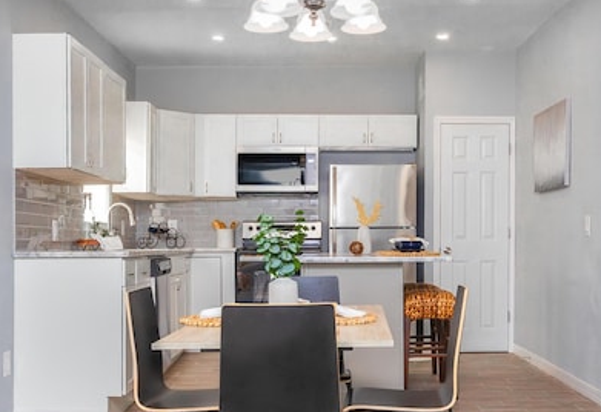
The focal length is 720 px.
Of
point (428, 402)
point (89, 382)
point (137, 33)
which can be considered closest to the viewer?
point (428, 402)

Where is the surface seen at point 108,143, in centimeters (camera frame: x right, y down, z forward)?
(-122, -39, 459)

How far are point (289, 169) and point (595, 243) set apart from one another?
9.11ft

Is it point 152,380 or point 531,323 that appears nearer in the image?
point 152,380

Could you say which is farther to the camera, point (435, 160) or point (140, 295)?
point (435, 160)

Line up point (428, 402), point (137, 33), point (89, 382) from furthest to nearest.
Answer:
point (137, 33) → point (89, 382) → point (428, 402)

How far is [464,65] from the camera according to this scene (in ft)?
20.2

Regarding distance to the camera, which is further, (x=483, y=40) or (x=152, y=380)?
(x=483, y=40)

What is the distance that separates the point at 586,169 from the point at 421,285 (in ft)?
4.50

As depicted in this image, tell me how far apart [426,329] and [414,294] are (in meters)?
1.53

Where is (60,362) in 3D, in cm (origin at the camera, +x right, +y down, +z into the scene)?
(-128, 83, 377)

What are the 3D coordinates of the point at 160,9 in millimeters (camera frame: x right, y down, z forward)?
(-949, -1324, 4948)

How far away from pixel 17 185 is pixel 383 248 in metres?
3.20

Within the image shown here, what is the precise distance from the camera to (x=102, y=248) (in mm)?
4662

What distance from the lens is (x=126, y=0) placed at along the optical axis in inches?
187

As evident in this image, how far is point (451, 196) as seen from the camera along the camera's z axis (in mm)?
6141

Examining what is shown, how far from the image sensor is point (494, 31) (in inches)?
219

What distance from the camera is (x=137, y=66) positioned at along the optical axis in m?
6.66

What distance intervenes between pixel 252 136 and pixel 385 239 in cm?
148

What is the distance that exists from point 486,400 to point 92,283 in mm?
2423

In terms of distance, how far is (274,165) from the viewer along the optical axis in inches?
251

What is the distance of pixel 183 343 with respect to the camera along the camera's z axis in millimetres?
2228

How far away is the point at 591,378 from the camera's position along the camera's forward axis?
174 inches
